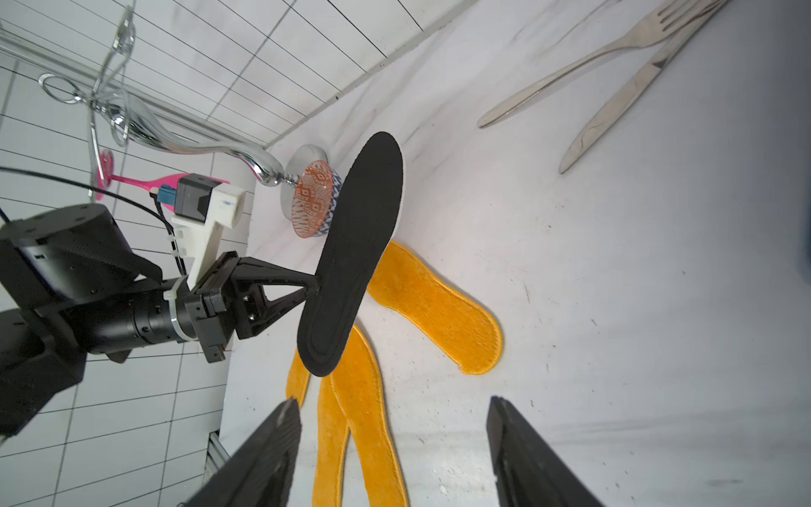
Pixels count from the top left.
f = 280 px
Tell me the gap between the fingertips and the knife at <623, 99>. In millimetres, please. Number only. 282
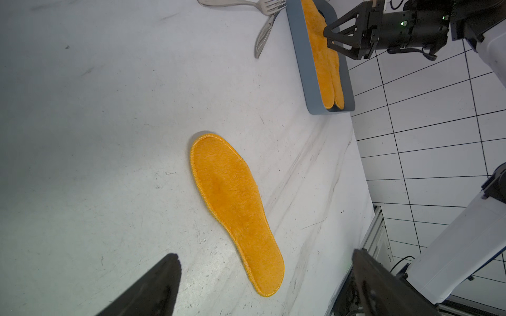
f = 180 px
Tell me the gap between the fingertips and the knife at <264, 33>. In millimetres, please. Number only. 361
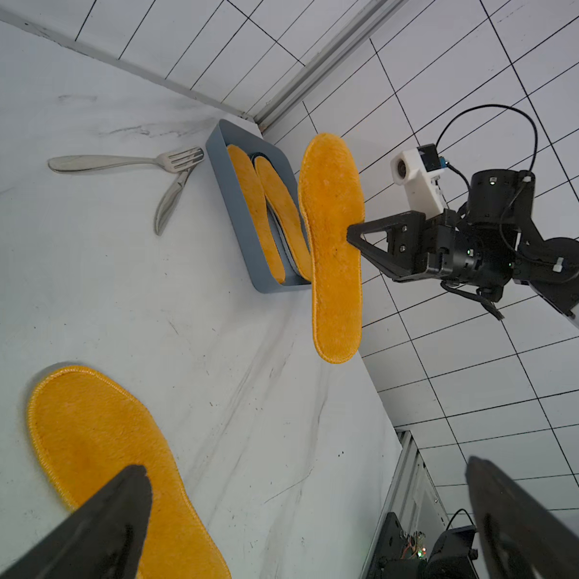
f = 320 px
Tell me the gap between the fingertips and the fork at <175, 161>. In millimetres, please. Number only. 441
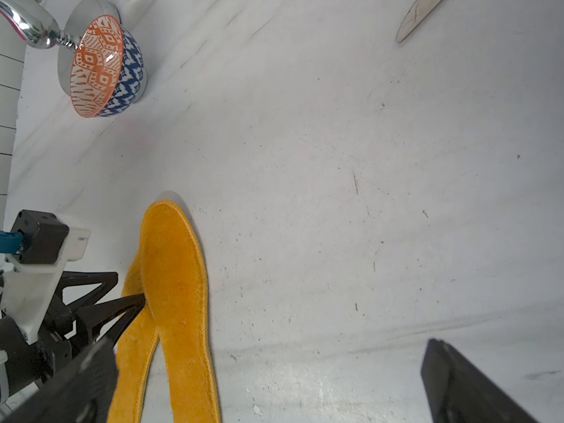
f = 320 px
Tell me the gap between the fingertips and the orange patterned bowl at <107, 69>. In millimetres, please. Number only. 447
